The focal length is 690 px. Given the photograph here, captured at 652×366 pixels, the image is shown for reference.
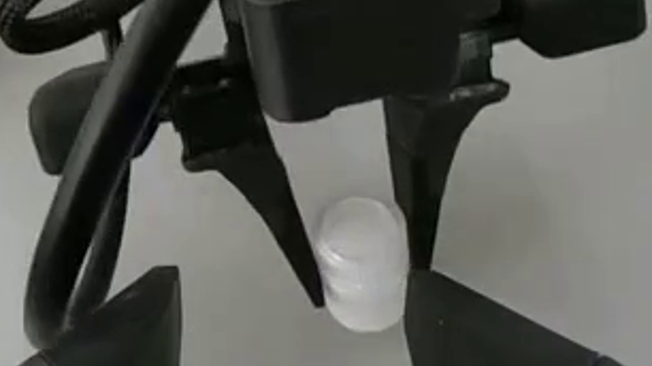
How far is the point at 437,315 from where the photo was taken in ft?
0.308

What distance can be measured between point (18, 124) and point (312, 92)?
0.264 m

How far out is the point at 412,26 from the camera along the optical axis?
158 millimetres

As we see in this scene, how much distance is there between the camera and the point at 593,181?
312mm

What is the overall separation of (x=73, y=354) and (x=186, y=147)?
0.150 meters

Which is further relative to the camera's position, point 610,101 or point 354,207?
point 610,101

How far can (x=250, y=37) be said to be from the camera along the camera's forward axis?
0.153 metres

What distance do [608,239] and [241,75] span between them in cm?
17.3

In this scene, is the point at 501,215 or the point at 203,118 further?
the point at 501,215

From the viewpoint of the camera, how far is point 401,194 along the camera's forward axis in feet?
0.836

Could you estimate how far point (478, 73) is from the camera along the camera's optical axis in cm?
22.7

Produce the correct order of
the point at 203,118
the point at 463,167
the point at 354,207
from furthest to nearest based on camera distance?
the point at 463,167
the point at 354,207
the point at 203,118

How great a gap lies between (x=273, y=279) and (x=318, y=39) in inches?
6.67

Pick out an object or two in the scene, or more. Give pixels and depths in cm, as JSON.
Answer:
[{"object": "small pale bottle", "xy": [361, 267], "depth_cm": 23.8}]

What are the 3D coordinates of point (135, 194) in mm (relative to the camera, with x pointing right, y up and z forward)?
(-95, -6, 334)

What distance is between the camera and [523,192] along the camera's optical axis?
313mm

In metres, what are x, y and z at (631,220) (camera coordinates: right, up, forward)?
(0.124, -0.015, 0.302)

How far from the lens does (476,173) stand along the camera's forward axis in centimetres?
32.0
